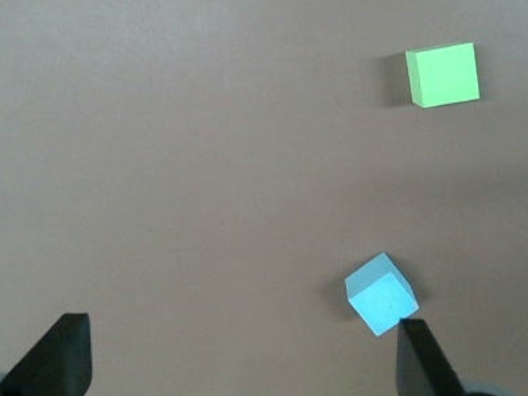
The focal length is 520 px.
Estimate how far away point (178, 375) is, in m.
0.707
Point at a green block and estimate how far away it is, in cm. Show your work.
Position in the image: (442, 73)
Endpoints: (439, 48), (447, 103)
Apparent size = sqrt((447 - 439)**2 + (103 - 48)**2) = 56 px
True size ~ 5.9 cm
Depth = focal length * true size / apparent size = 520 * 5.9 / 56 = 54.8 cm
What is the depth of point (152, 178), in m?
0.654
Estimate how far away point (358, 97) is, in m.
0.623
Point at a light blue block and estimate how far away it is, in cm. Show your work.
Position in the image: (379, 292)
Endpoints: (358, 312), (403, 278)
Apparent size = sqrt((403 - 358)**2 + (312 - 278)**2) = 56 px
True size ~ 6.6 cm
Depth = focal length * true size / apparent size = 520 * 6.6 / 56 = 61.3 cm
